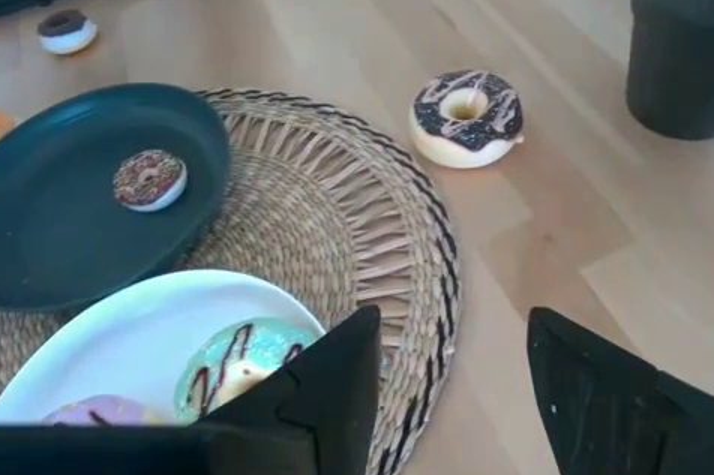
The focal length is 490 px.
my fingertips and the chocolate-and-cream donut at 465,111: how far apart? -> about 27 cm
Are my finger tips less than 40 cm off from the white plate at 119,352? Reply YES or NO. -> YES
